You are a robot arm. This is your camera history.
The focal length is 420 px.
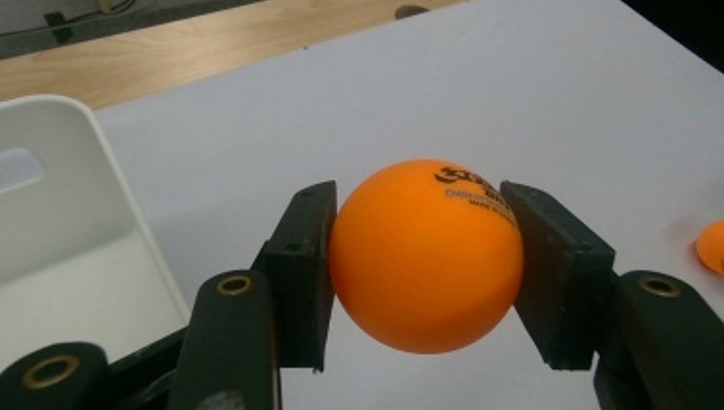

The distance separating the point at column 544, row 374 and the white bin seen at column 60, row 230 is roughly 0.281 m.
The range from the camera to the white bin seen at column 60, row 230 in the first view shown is 0.223 m.
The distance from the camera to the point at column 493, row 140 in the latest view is 0.337 m.
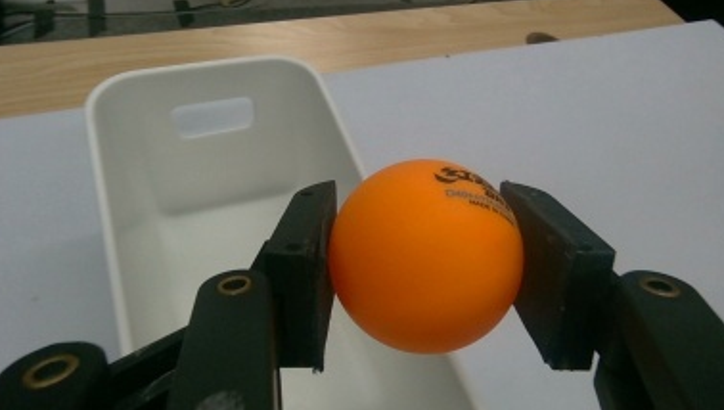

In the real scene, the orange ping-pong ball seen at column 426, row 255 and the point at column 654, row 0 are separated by 0.682 m, point to point.
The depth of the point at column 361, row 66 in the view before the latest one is 0.361 m.
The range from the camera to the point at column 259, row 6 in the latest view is 1.524 m.
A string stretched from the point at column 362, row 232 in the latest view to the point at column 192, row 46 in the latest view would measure 0.357 m.
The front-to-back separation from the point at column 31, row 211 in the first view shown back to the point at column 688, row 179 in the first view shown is 0.138 m.
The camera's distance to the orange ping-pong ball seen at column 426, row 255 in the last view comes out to 0.077 m.
